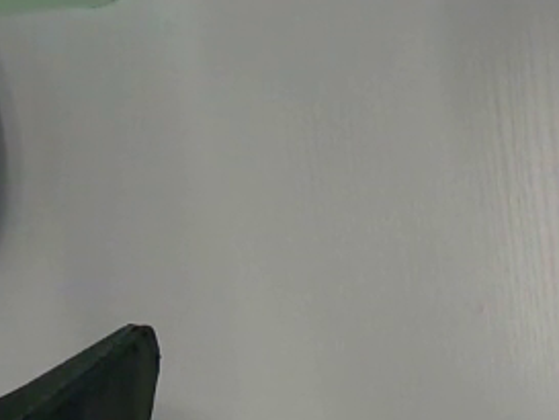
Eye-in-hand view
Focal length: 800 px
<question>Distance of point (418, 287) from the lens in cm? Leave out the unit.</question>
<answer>30.9</answer>
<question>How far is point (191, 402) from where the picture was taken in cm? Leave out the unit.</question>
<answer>41.4</answer>
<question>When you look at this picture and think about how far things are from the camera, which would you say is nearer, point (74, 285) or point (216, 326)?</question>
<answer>point (216, 326)</answer>
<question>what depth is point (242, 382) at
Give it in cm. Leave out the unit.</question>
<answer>38.6</answer>
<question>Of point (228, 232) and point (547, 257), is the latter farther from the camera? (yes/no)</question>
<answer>no</answer>
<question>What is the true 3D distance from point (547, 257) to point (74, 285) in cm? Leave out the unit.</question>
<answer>26.7</answer>
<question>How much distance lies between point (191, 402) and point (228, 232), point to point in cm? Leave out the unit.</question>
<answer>10.4</answer>
